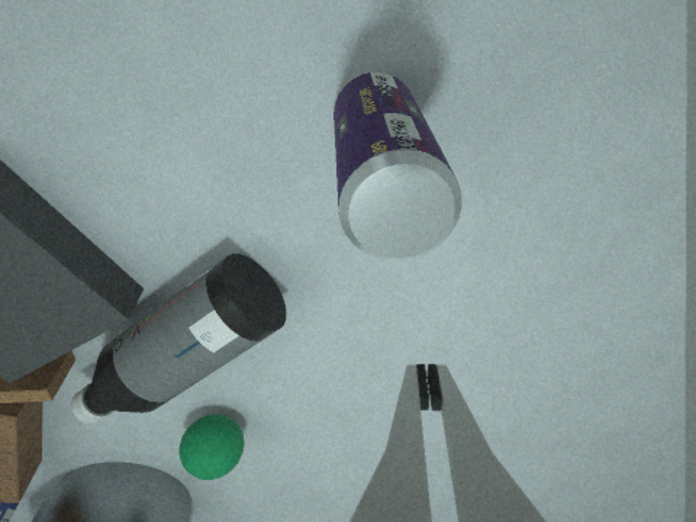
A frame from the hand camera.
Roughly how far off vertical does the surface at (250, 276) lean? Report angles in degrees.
0 deg
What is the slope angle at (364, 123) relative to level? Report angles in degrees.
90 deg
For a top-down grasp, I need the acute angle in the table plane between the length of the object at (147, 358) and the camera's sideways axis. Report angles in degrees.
38 deg
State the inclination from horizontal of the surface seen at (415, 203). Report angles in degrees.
0 deg
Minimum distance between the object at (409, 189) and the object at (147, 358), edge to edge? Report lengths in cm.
11.3 cm
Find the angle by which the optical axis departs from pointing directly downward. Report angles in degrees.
35 deg
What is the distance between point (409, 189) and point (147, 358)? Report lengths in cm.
24.4 cm
